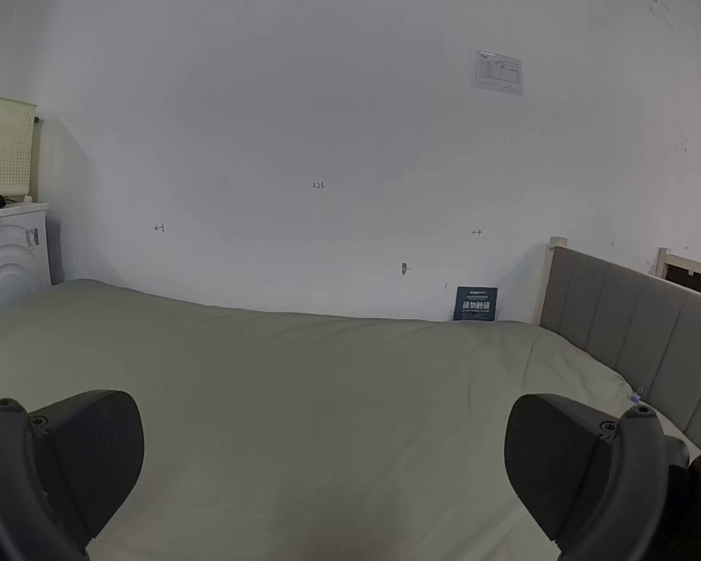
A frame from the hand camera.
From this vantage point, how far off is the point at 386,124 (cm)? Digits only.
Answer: 106.1
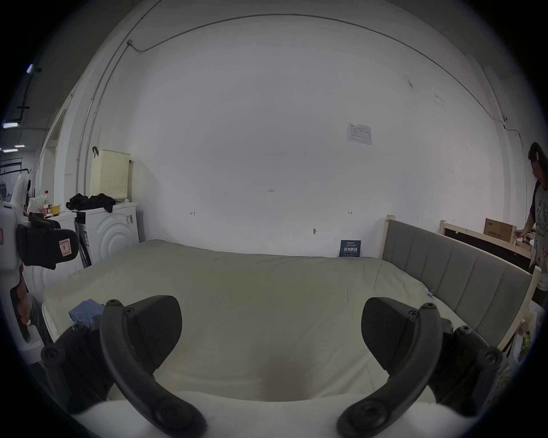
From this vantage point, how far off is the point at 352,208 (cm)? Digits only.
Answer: 113.4
